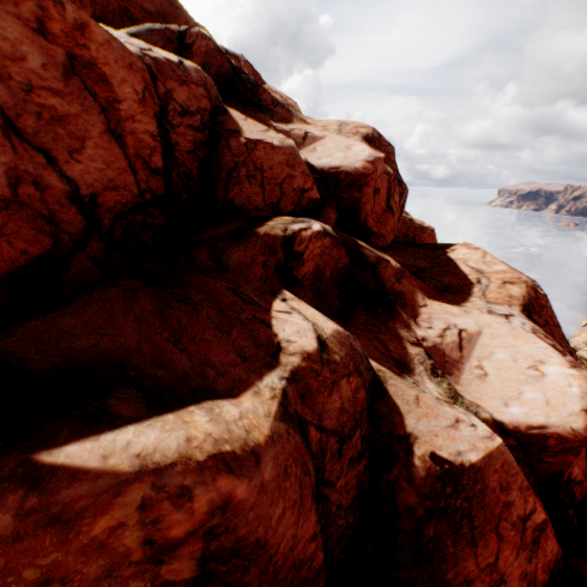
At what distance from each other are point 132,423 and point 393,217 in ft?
76.5

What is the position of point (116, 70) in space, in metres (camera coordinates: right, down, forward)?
(-6.61, -8.31, 14.62)

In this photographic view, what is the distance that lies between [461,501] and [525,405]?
5.69 m

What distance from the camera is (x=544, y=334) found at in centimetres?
1764

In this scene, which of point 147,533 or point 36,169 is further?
point 36,169

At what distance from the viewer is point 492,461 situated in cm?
1149

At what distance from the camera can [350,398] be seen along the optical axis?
1142 cm

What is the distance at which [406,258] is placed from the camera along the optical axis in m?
23.0

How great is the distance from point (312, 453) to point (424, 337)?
886 centimetres

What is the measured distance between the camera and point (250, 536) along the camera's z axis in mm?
6951

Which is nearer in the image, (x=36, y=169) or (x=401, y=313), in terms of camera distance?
(x=36, y=169)

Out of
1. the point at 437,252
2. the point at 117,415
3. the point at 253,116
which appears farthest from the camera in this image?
the point at 437,252

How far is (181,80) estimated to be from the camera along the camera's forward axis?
18.3 m

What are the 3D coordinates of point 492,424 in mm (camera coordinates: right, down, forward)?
(7426, 4909, 14127)

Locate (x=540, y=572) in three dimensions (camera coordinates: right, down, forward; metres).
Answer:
(8.61, 9.72, 13.02)

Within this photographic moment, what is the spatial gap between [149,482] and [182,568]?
6.12ft

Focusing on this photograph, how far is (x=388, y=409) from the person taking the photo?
12.2m

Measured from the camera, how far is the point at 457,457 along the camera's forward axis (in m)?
11.2

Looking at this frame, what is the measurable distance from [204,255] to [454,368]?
11306mm

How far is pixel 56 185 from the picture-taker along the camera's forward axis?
43.6 feet

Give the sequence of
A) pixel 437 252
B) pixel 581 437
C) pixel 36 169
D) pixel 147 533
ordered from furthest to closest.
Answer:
pixel 437 252 → pixel 581 437 → pixel 36 169 → pixel 147 533

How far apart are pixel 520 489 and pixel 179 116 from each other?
771 inches

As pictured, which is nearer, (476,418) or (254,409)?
(254,409)
